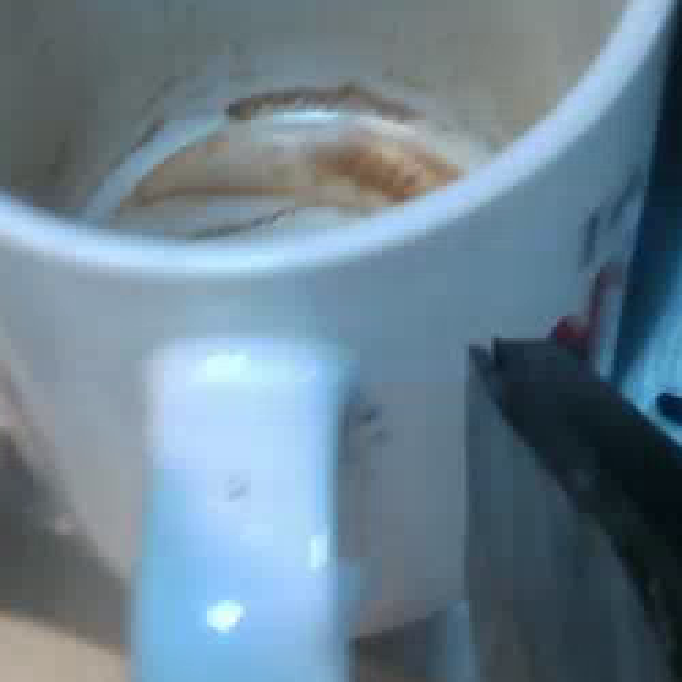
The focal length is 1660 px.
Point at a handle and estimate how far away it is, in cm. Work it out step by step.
Position in the image: (238, 601)
Edges: (145, 534), (336, 534)
Span in the image = 336 - 145 = 191 px
Physical span: about 1.6 cm
Distance = focal length * physical span / span in the image = 1660 * 1.6 / 191 = 13.9 cm
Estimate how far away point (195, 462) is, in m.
0.14
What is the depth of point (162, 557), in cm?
13.6
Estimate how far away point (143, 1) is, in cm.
21.7
